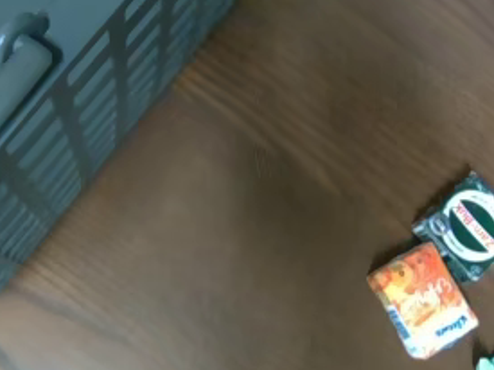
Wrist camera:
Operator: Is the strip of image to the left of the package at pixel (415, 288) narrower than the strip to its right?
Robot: no
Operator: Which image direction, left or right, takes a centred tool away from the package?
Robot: left
